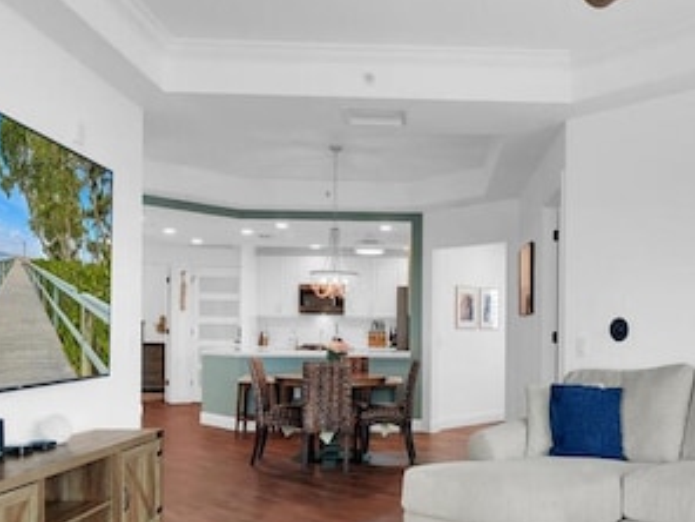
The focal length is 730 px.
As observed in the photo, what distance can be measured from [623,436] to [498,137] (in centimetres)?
275

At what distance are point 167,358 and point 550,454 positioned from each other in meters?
8.56

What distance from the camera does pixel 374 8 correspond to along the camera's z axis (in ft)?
13.0

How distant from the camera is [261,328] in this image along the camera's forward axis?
1085cm

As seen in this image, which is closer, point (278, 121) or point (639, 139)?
point (639, 139)

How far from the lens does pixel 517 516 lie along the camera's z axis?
3015 millimetres

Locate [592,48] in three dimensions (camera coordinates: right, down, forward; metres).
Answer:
(1.45, -1.24, 4.25)

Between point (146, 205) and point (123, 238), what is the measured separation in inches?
144

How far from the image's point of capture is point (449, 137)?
627 cm

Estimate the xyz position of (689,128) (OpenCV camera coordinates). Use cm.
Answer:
(203, -79, 415)

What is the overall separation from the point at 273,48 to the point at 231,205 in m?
3.95

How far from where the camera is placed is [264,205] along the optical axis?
8465 millimetres

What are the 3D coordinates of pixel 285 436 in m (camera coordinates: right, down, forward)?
(-0.59, 1.78, 7.45)

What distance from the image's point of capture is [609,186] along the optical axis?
452 centimetres

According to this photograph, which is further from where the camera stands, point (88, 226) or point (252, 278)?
point (252, 278)

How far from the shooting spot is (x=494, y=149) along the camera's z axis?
6073 mm

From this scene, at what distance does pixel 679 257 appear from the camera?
4118 mm

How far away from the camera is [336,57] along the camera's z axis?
4522mm

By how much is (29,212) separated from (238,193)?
4747mm

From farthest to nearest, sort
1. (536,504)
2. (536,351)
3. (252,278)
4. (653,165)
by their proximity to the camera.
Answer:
(252,278) → (536,351) → (653,165) → (536,504)

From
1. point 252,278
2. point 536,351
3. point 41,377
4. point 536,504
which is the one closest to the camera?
point 536,504

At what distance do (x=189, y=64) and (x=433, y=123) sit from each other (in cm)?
155

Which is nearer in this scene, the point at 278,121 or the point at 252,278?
the point at 278,121
